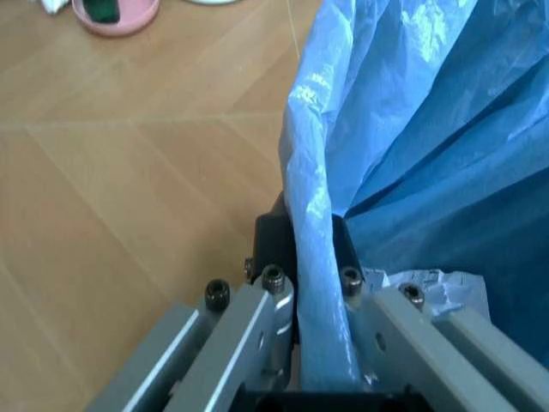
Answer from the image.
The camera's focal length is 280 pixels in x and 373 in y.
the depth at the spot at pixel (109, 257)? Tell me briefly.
Somewhere near 46.7 centimetres.
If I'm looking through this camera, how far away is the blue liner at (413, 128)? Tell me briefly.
Roughly 17.7 centimetres.
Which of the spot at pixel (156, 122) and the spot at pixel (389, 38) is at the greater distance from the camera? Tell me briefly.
The spot at pixel (156, 122), I'd say.
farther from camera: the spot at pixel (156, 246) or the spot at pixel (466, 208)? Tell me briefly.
The farther one is the spot at pixel (156, 246).
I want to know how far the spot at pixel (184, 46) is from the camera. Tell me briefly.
Depth: 69.7 centimetres.
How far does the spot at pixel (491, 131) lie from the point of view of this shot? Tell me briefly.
Approximately 16.3 centimetres.
